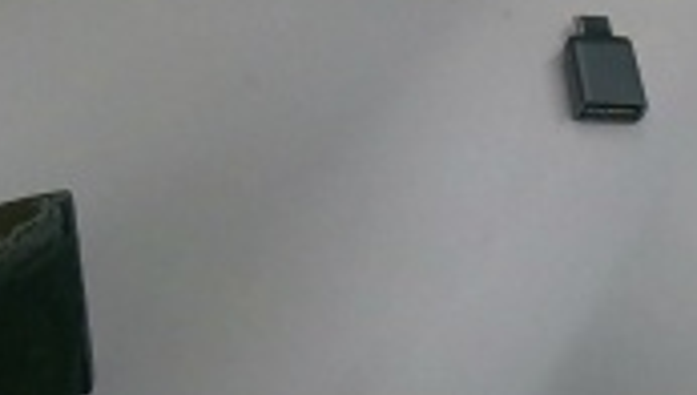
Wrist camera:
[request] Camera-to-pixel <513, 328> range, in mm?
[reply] roughly 153mm
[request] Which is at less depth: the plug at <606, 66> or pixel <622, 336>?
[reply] pixel <622, 336>
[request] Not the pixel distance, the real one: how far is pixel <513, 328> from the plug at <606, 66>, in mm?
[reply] roughly 63mm
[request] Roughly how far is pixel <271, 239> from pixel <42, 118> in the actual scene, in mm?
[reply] roughly 52mm
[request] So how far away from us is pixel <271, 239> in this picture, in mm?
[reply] roughly 161mm
